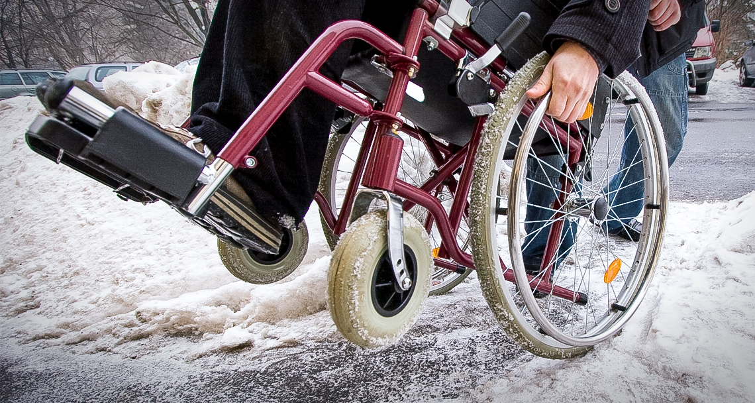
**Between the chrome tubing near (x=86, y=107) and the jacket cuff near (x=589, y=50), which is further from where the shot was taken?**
the jacket cuff

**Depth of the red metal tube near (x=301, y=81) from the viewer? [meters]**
0.744 meters

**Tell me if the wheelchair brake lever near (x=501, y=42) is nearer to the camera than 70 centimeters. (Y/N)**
N

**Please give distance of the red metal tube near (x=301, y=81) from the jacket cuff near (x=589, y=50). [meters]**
0.515 meters

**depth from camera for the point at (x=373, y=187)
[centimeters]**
81.1 centimeters

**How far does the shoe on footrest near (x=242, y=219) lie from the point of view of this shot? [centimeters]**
83.3 centimeters

